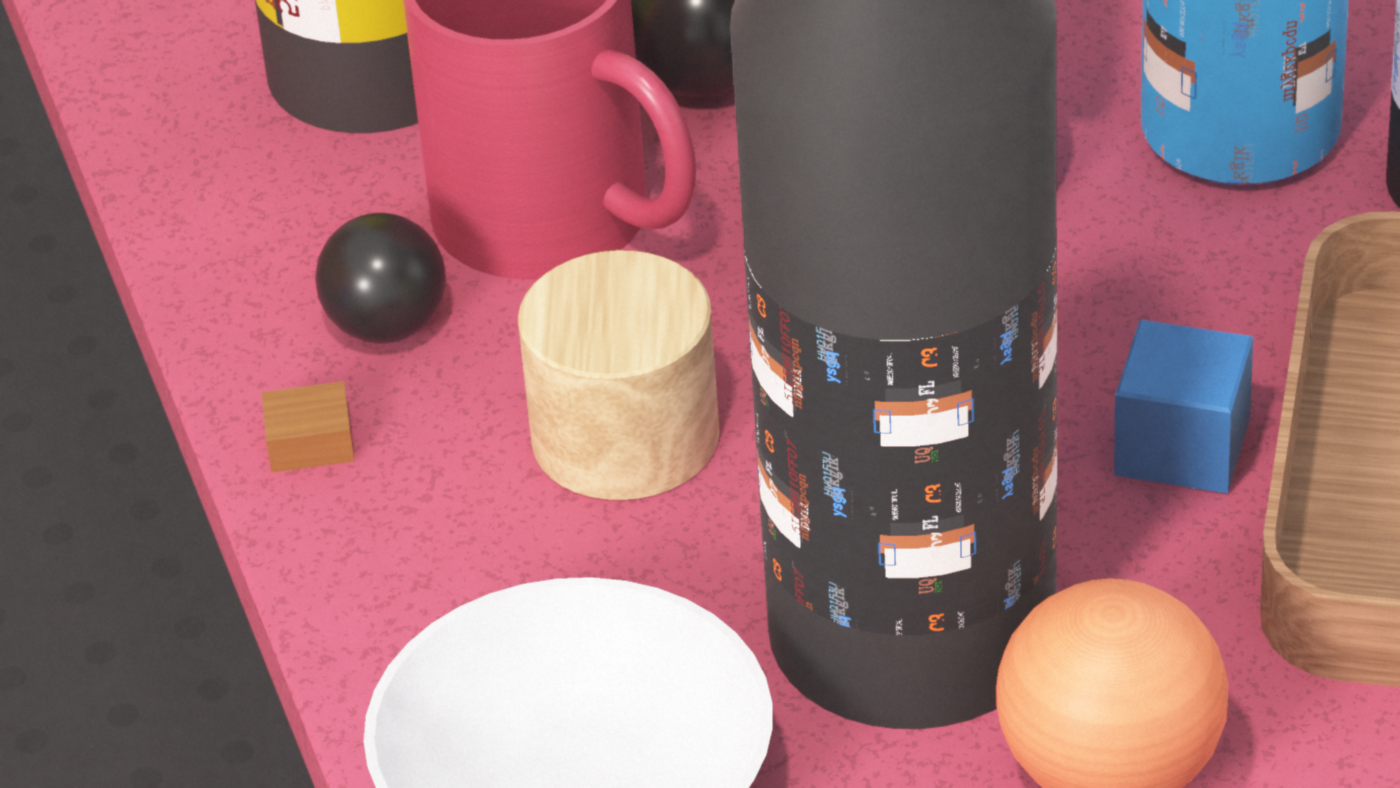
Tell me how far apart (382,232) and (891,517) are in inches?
9.91

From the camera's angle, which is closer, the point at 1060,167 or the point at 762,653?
the point at 762,653

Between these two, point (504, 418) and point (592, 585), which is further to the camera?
point (504, 418)

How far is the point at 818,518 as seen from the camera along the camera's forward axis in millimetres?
1271

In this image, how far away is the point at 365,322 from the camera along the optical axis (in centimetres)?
143.6

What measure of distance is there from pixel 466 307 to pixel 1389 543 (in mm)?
318

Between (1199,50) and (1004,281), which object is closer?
(1004,281)

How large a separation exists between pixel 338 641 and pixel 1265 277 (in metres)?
0.334

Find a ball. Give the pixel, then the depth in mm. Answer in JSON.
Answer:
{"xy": [1112, 689], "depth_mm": 1245}

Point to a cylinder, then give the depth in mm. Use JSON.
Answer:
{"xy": [619, 374], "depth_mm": 1362}

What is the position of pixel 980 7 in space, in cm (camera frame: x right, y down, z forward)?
(7.4, -10.1, 116.1)

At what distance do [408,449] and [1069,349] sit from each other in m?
0.217

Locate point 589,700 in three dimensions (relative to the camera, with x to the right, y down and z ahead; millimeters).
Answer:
(-33, 92, 1326)

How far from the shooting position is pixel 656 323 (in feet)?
4.520

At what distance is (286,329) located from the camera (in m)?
1.467

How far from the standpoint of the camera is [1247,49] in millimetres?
1448

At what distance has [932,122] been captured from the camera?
1163 mm

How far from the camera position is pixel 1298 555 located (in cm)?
135.9

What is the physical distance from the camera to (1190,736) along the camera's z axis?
49.33 inches
